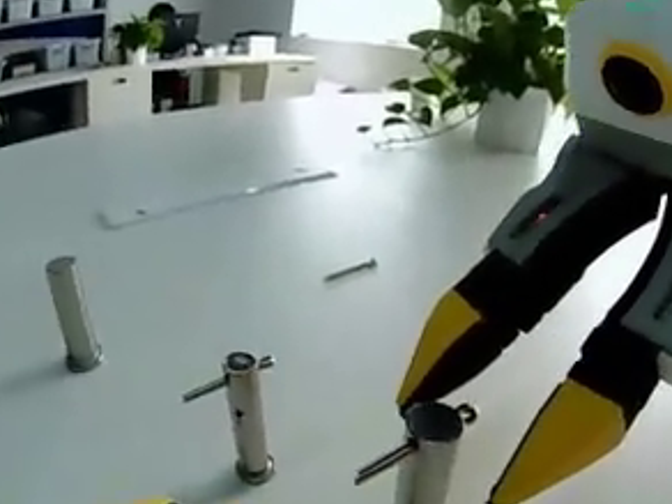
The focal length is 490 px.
Give me the direct distance from the point at (196, 212) to the point at (107, 475). Measure in cm.
=> 32.7 centimeters or so.
the camera and the point at (373, 309) less than 80 centimeters apart?
=> Yes
Give me the range from the camera to the point at (396, 171). Measure in cm.
=> The camera is 65.3 centimeters from the point at (396, 171).
